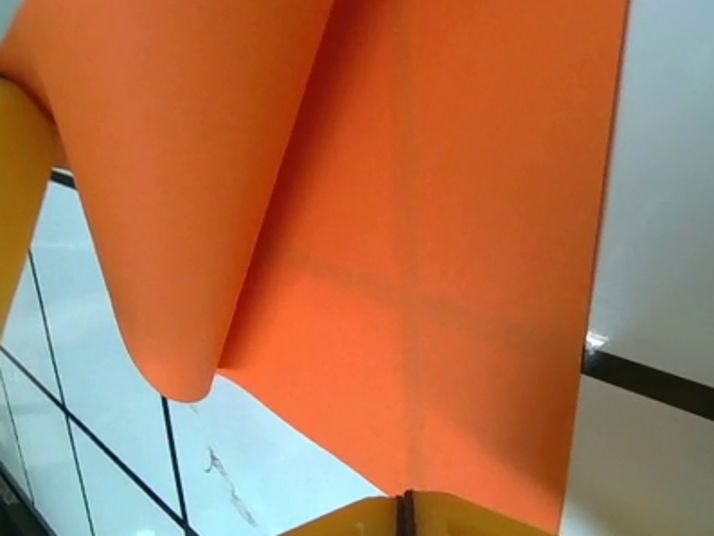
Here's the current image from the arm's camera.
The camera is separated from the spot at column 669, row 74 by 7.0 cm.
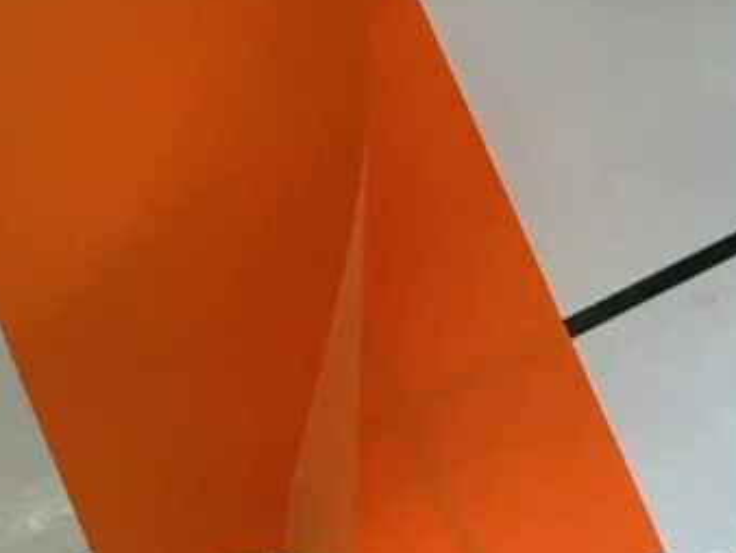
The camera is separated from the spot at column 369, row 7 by 16.4 cm.
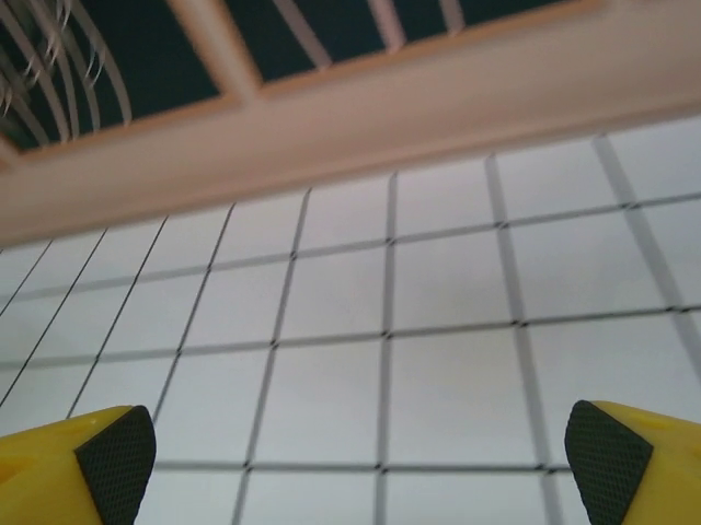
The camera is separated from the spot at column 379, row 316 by 35.7 cm.
